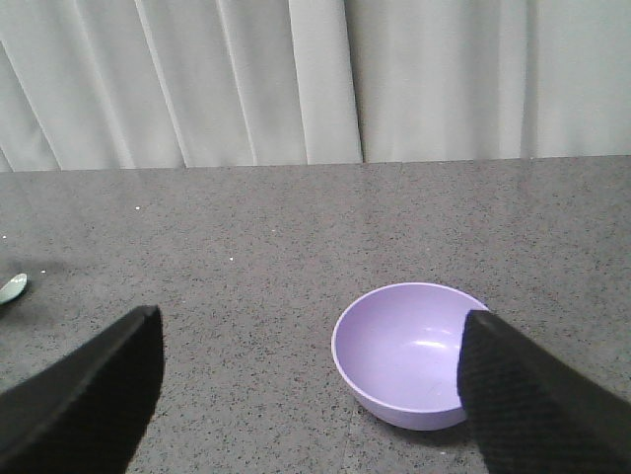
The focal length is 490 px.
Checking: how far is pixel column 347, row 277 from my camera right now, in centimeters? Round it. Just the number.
56
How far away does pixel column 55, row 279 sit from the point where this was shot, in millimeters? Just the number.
643
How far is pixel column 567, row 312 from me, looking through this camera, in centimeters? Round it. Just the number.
46
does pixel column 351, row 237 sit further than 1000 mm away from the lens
no
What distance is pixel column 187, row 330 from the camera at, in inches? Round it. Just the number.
21
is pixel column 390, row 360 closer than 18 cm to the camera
no
